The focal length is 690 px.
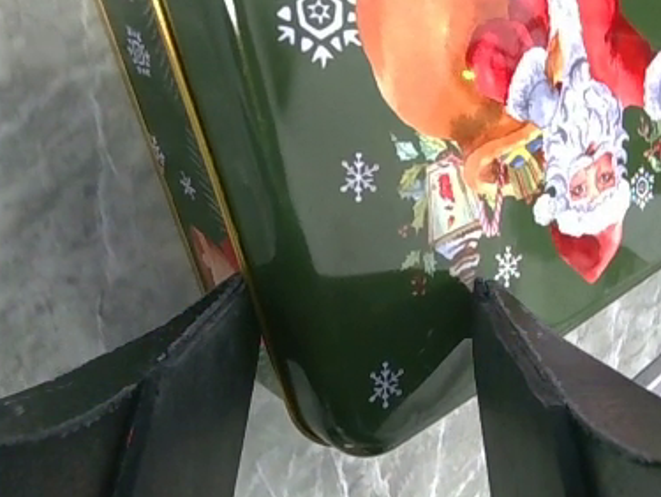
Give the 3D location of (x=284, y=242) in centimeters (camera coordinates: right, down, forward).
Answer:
(-0.8, -0.1, 12.8)

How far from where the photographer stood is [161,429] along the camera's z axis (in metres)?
0.090

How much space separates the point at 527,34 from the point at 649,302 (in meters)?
0.218

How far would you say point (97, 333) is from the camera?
0.581 feet

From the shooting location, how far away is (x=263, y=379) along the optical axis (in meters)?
0.161

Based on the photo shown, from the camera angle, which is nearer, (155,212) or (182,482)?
(182,482)

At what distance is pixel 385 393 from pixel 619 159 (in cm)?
8.7

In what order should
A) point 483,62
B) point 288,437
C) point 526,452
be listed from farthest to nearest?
point 288,437 > point 483,62 > point 526,452

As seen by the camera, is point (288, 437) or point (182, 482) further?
point (288, 437)

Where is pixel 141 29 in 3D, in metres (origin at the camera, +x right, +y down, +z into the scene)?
(-0.038, -0.044, 0.140)

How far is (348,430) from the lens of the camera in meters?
0.142

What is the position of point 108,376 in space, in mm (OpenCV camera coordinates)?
(-29, 16, 93)

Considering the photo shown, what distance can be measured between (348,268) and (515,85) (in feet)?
0.187

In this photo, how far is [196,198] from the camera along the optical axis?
0.155 metres

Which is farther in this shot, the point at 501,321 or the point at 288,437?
the point at 288,437

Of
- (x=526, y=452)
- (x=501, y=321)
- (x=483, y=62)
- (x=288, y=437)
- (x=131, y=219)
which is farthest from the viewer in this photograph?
(x=288, y=437)

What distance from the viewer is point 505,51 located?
0.481ft

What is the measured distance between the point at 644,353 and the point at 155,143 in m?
0.264

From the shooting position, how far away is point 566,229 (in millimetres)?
163

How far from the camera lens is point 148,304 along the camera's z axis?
0.600 feet

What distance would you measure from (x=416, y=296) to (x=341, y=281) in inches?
0.75

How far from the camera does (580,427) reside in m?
0.070

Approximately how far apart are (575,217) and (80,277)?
0.121 metres
